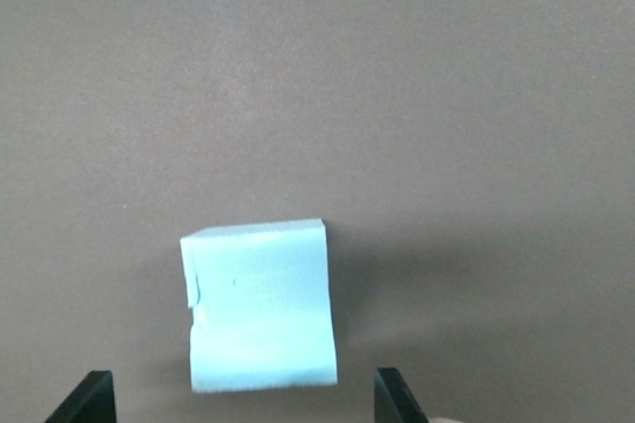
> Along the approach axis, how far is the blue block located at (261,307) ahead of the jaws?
6 mm.
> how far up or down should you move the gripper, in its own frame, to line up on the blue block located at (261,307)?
Up by 33 mm.
